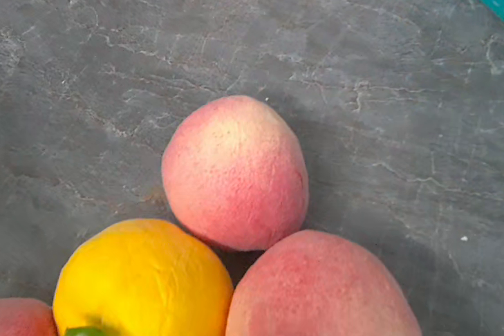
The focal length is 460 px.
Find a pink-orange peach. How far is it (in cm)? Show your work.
Pixel: (231, 166)
Edges: (173, 214), (296, 139)
Size in pixels = √((296 - 173)² + (214 - 139)²) = 144 px
Real size ≈ 6.9 cm
Distance = focal length × real size / size in pixels = 460 × 6.9 / 144 = 22.0 cm
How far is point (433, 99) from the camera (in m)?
0.286
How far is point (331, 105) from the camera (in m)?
0.296
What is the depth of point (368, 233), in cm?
25.2
